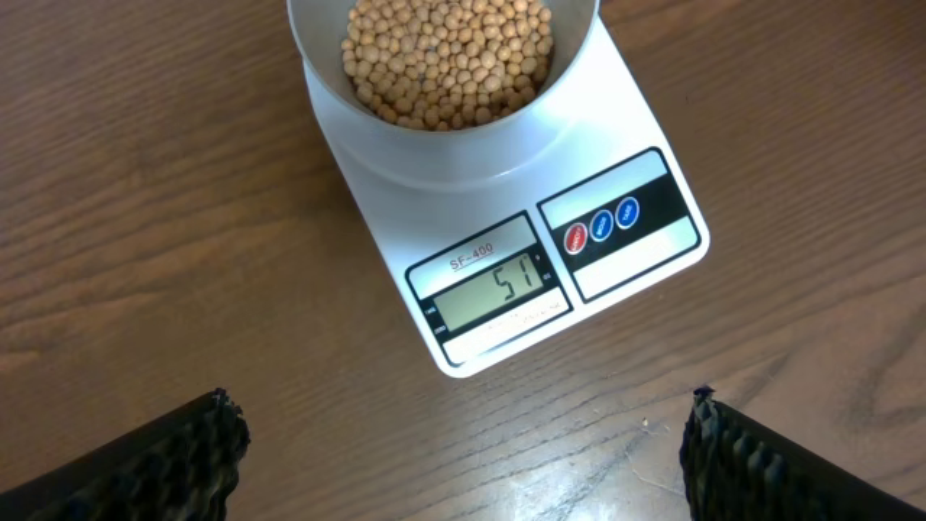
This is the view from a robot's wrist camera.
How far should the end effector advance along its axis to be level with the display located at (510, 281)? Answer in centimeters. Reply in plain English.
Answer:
The along-axis distance from the fingertips to the display located at (510, 281) works out to 13 cm.
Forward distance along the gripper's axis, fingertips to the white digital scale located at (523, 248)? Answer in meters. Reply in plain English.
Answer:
Along the gripper's pointing direction, the white digital scale located at (523, 248) lies ahead of the fingertips by 0.14 m.
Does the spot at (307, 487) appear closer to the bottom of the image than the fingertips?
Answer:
Yes.
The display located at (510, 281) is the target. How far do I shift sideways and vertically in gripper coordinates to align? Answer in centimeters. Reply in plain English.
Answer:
The in-plane displacement from the gripper axis to the display located at (510, 281) amounts to 2 cm to the right and 4 cm down.
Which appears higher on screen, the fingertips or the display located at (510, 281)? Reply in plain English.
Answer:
The display located at (510, 281) is higher in the image.
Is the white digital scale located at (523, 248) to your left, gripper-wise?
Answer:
No
